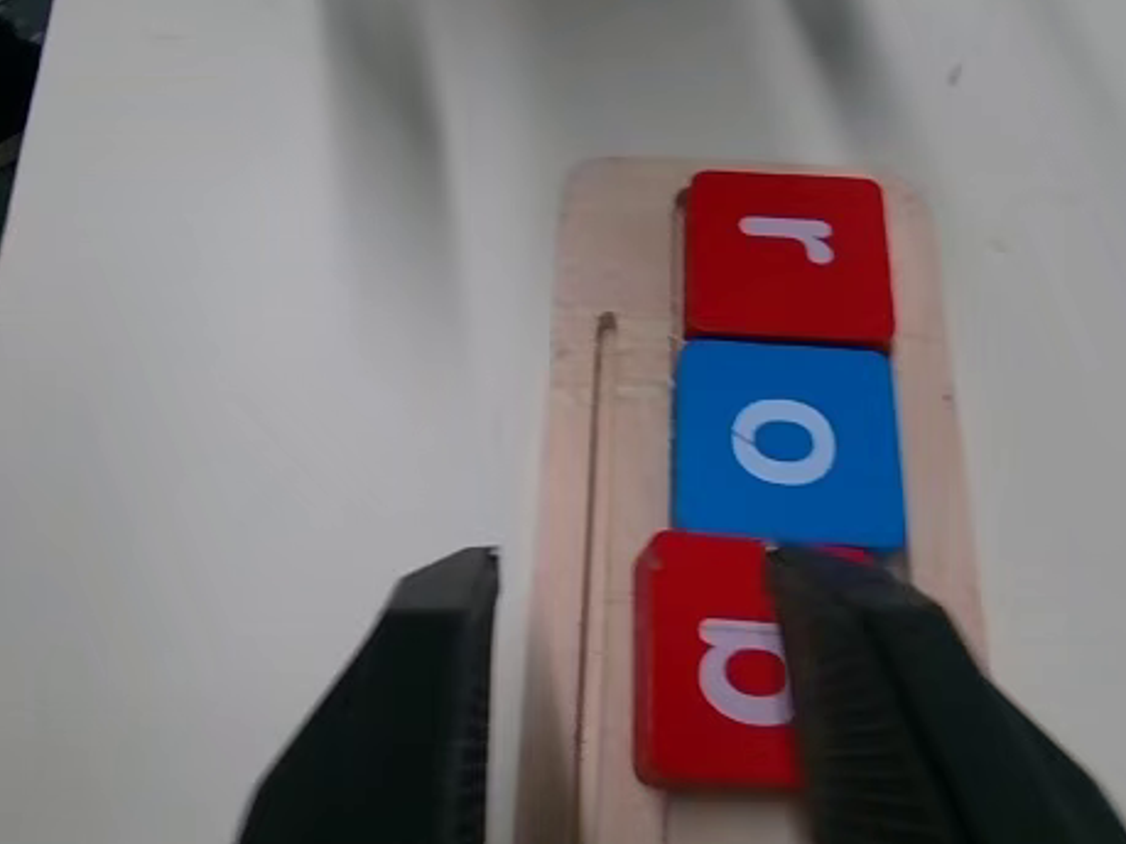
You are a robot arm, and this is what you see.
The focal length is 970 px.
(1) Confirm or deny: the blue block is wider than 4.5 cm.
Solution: no
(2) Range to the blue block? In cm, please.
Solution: about 12.0 cm
